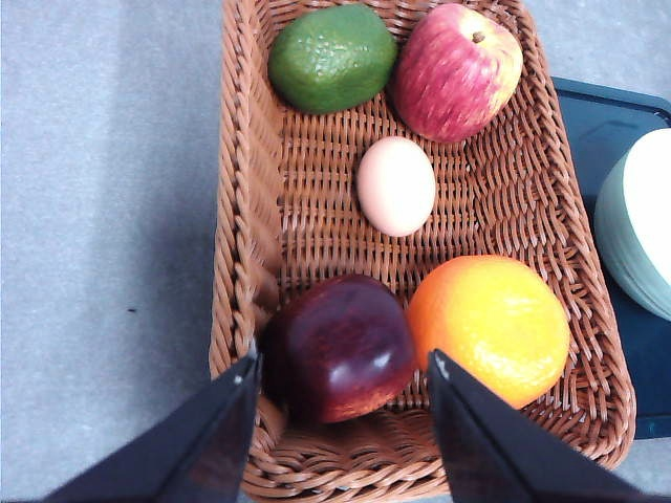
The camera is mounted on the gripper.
Query: As seen in the photo, which lies farther from the camera: the spot at (497, 165) or the spot at (593, 390)?
Result: the spot at (497, 165)
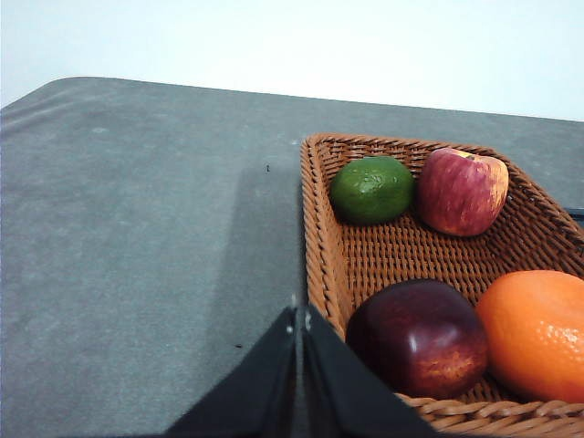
Query: As seen in the photo, which lies farther from the camera: the spot at (264, 360) or the spot at (211, 78)?
Result: the spot at (211, 78)
